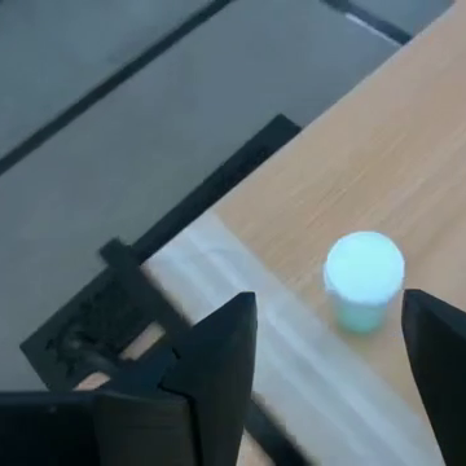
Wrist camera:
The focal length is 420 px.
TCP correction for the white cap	right 0.015 m; up 0.001 m
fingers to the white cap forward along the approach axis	0.032 m
